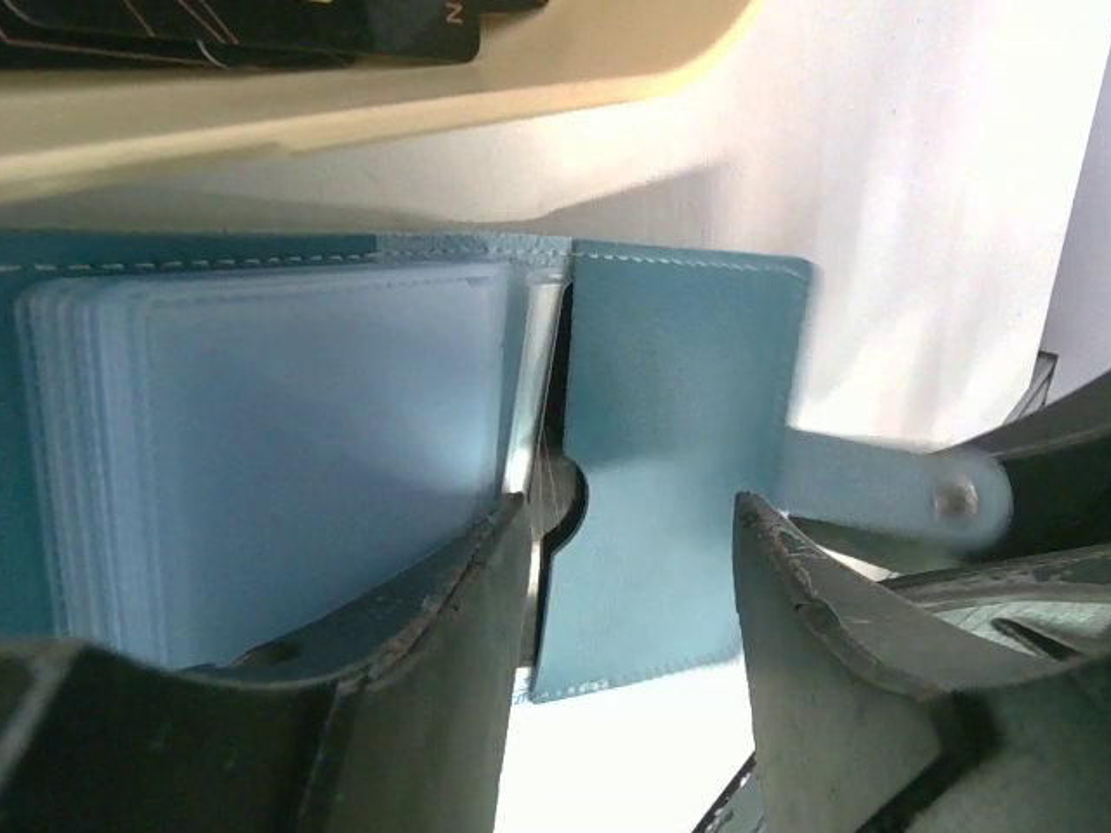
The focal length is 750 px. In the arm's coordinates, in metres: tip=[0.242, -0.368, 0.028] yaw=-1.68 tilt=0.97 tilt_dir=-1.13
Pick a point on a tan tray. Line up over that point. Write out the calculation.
Tan tray: pixel (6, 134)
Spot straight below the gripper: (591, 493)
Offset right in the image ≈ -0.083 m
Offset up in the image ≈ 0.075 m
Image right, in the arm's axes = (cos(yaw), sin(yaw)) = (cos(-1.68), sin(-1.68)) = (-0.109, -0.994)
Image up, in the arm's axes = (-sin(yaw), cos(yaw)) = (0.994, -0.109)
Move = offset right × image right + offset up × image up = -0.083 × (-0.109, -0.994) + 0.075 × (0.994, -0.109) = (0.084, 0.074) m
Goal = tip + move = (0.242, -0.368) + (0.084, 0.074) = (0.326, -0.294) m
Length of the move = √(0.084² + 0.074²) = 0.112 m
Lined up already (within 0.02 m)? 0.112 ≥ 0.02, so no
